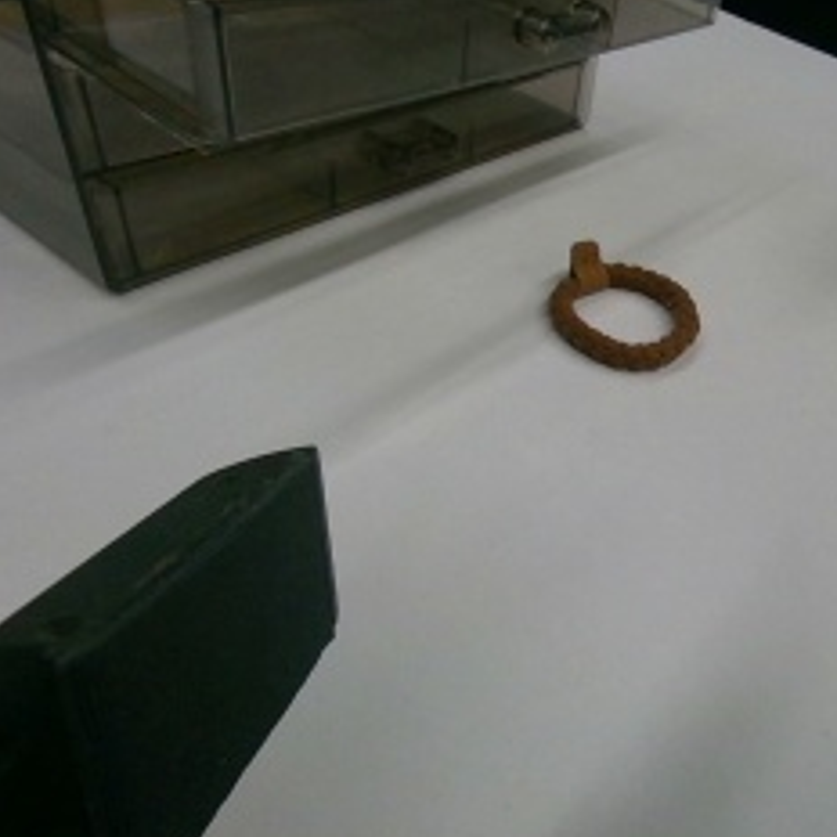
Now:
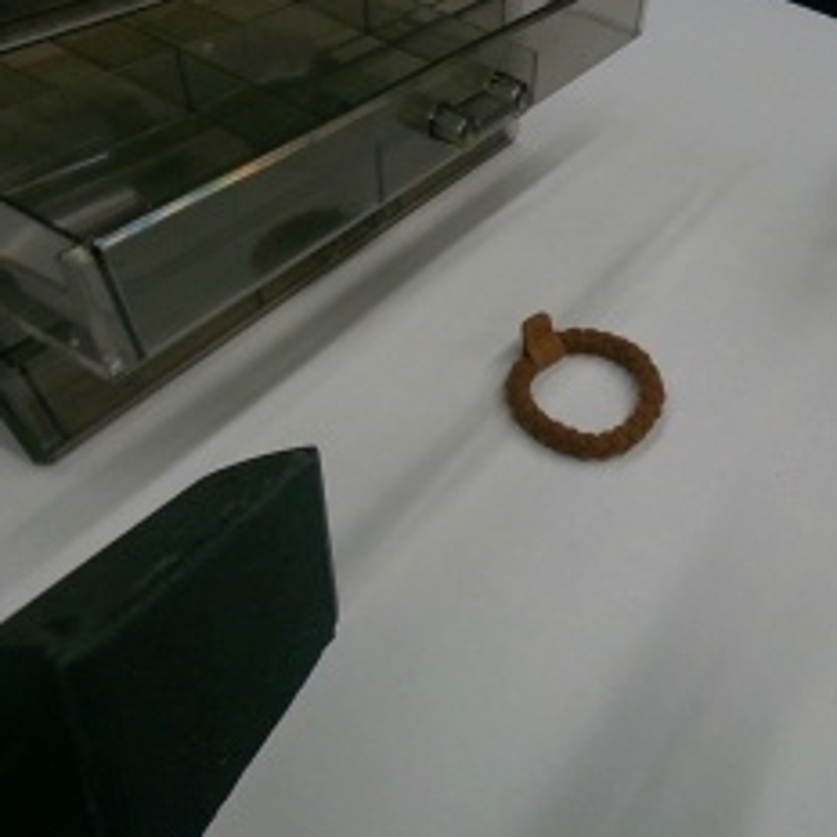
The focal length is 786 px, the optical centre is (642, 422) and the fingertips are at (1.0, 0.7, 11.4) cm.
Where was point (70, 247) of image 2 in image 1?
[193, 2]
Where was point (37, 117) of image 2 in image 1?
out of view
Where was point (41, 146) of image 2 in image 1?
out of view
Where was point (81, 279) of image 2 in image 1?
[196, 32]
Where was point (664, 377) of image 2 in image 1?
[700, 313]
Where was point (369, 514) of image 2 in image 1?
[401, 379]
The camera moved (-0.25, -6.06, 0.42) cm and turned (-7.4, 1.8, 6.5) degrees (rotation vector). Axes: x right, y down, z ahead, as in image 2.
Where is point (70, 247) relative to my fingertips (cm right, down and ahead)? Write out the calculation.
Same point in image 1: (193, 2)
Lens distortion: small
Without the rotation = (193, 2) rotated by (7.4, -1.8, -6.5) degrees = (66, -87)
Disparity in y = -87 - 247 = -334 px
Pixels from centre = -87 - 422 = -509 px
Depth = (focal length * move down - pixels from centre * move ahead) / disparity = (786 * (-6.06) - (-509) * 0.42) / (-334) = (-4763.16 - (-213.78)) / (-334) = -4549.38 / (-334) = 13.6 cm
Right of the camera = (x - centre x) * depth / focal length = (70 - 642) * 13.6 / 786 = -9.9 cm
Down from the camera = (y - centre y) * depth / focal length = (247 - 422) * 13.6 / 786 = -3.0 cm
From the fingertips = (right, down, depth) - fingertips = (-9.9, -3.0, 13.6) - (1.0, 0.7, 11.4) = (-10.9, -3.7, 2.2) cm
Would the fingertips close on that exact spot? no
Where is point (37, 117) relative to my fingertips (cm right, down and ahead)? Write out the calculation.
Same point in image 1: out of view, so can't triangulate
Estimated depth ~ 18.2 cm
Right of the camera ~ -14.2 cm
Down from the camera ~ -7.2 cm
From the fingertips = (right, down, depth) - fingertips = (-14.2, -7.2, 18.2) - (1.0, 0.7, 11.4) = (-15.2, -7.9, 6.8) cm
Would the fingertips close on that exact spot? no
